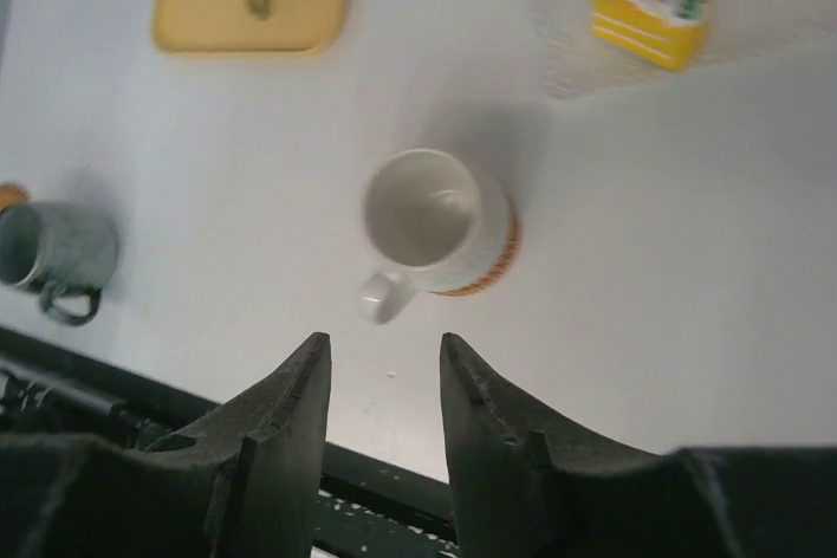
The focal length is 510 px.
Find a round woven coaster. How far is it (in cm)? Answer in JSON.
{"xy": [5, 189], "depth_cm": 60.7}
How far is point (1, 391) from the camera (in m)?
0.588
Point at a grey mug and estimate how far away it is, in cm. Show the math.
Location: (53, 241)
Edges: (35, 292), (70, 203)
Size in the image = √((70 - 35)² + (292 - 203)²) = 96 px
True size ≈ 9.1 cm
Depth = focal length × true size / size in the image = 510 × 9.1 / 96 = 48.3 cm
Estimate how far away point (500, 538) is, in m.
0.071
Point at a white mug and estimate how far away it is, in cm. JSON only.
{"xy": [436, 207], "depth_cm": 40.4}
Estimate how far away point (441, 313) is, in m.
0.402
